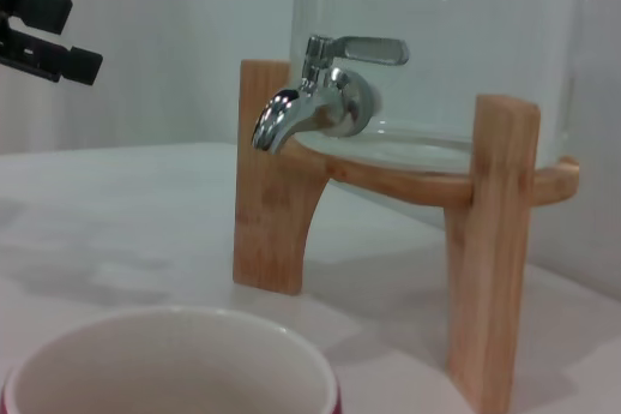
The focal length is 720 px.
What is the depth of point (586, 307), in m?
0.466
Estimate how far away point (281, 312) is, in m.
0.433
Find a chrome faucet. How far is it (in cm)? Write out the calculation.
Position in the image: (332, 102)
Endpoints: (302, 76), (368, 120)
Size in the image = √((368 - 302)² + (120 - 76)²) = 79 px
True size ≈ 4.0 cm
Distance = focal length × true size / size in the image = 720 × 4.0 / 79 = 36.5 cm
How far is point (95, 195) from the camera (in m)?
0.648
